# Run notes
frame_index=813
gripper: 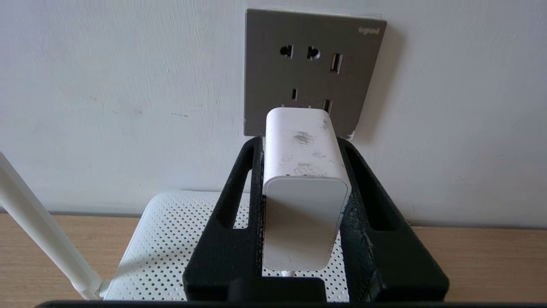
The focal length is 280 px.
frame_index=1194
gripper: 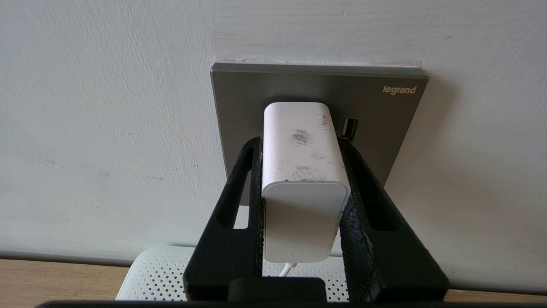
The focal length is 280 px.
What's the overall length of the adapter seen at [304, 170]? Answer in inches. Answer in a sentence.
The estimated length of the adapter seen at [304, 170] is 2.8 inches.

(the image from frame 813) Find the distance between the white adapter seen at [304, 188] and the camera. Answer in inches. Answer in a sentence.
From the look of it, the white adapter seen at [304, 188] is 3.3 inches from the camera.

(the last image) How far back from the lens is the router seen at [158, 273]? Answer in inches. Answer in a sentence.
Looking through the camera, the router seen at [158, 273] is about 8.1 inches away.

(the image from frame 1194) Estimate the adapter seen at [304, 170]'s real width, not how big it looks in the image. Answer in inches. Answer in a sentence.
The span of the adapter seen at [304, 170] from edge to edge is 1.1 inches.

